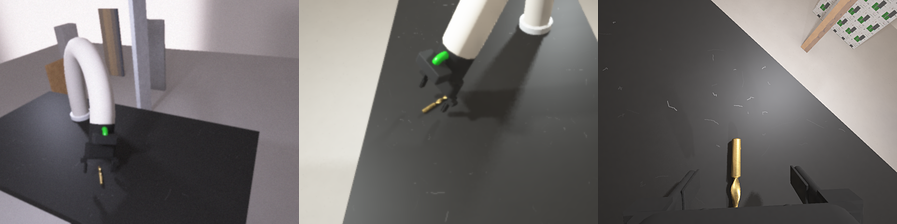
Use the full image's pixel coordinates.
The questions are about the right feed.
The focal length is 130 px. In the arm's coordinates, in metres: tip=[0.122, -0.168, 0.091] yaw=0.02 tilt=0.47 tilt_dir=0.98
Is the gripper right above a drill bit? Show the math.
Drill bit: pixel (736, 170)
Going straight down, the gripper lands at: (740, 173)
Error right in the image ≈ -0.005 m
Error up in the image ≈ 0.002 m
Image right, in the arm's axes = (cos(yaw), sin(yaw)) = (cos(0.02), sin(0.02)) = (1.000, 0.020)
Image up, in the arm's axes = (-sin(yaw), cos(yaw)) = (-0.020, 1.000)
Move = error right × image right + error up × image up = -0.005 × (1.000, 0.020) + 0.002 × (-0.020, 1.000) = (-0.005, 0.002) m
Goal = tip + move = (0.122, -0.168) + (-0.005, 0.002) = (0.117, -0.166) m
Distance to move = √((-0.005)² + 0.002²) = 0.005 m
Lined up (within 0.02 m)? 0.005 < 0.02, so yes
